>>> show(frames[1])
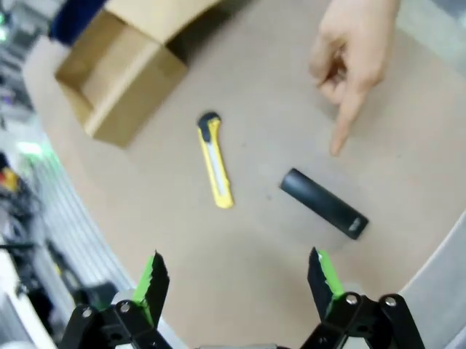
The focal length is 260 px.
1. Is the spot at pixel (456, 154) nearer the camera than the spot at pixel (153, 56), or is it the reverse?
the spot at pixel (456, 154)
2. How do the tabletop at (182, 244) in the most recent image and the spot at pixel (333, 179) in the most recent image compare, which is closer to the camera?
the spot at pixel (333, 179) in the most recent image
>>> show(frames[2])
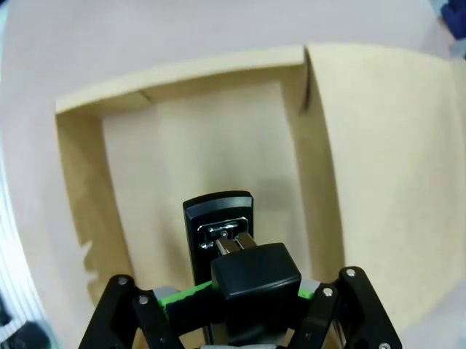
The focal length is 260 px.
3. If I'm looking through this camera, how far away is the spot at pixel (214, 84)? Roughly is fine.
21cm
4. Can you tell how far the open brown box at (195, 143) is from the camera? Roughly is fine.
24cm
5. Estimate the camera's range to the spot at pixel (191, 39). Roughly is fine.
24cm
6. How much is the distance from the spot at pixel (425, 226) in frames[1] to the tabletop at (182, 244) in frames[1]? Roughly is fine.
35cm
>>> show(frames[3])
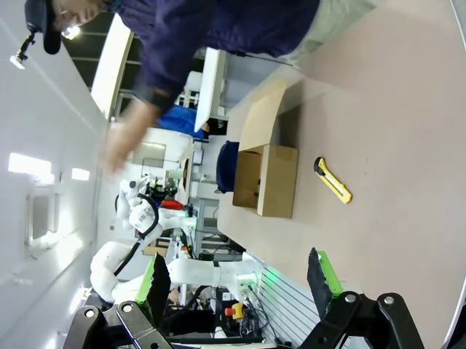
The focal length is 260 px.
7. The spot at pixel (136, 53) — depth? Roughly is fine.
621cm
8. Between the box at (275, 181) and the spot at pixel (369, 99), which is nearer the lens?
the spot at pixel (369, 99)
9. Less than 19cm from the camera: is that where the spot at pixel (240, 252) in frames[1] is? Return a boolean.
false
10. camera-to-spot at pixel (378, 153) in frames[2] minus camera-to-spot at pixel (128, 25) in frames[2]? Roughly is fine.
-7cm
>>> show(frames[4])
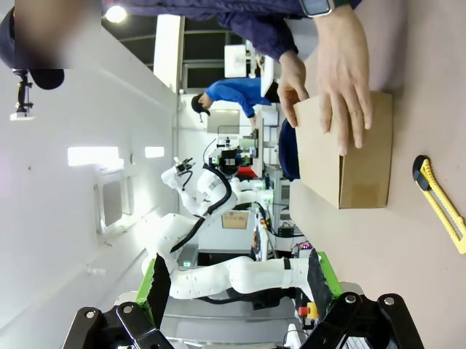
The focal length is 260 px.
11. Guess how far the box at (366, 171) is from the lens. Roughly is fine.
37cm
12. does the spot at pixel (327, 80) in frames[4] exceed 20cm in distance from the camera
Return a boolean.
true
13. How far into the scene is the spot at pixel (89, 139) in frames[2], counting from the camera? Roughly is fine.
21cm
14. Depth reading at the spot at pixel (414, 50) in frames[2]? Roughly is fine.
24cm
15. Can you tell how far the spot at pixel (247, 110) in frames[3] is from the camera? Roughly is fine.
110cm
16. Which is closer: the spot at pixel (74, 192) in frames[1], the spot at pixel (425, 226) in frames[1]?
the spot at pixel (425, 226) in frames[1]
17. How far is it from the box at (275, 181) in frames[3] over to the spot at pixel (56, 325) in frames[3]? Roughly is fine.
392cm
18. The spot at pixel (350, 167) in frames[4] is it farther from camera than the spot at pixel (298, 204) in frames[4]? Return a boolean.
false
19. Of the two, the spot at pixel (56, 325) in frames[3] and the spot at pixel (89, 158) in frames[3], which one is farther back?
the spot at pixel (89, 158) in frames[3]
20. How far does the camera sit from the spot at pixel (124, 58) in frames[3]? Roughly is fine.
586cm
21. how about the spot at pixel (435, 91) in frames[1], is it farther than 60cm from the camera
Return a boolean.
false
